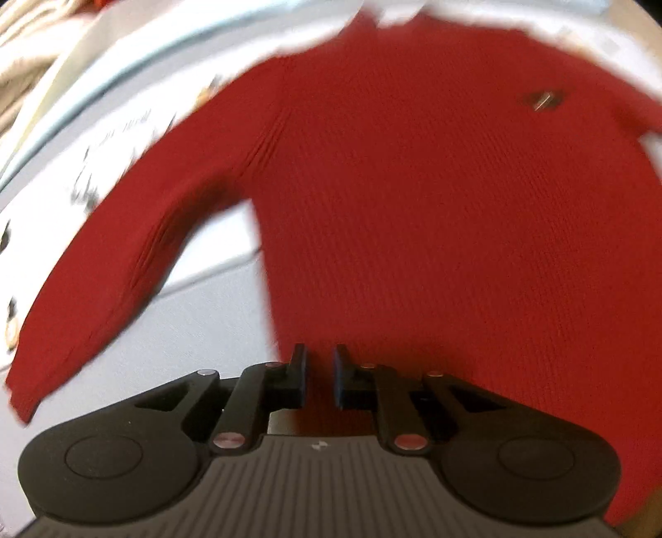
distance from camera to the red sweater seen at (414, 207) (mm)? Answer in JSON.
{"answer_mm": 189}
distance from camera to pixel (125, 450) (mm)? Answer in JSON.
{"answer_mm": 48}
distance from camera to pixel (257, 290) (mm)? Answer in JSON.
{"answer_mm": 215}
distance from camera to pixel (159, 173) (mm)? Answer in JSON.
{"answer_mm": 246}
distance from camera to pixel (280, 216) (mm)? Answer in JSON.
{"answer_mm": 210}
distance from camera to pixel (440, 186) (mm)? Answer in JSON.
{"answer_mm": 190}
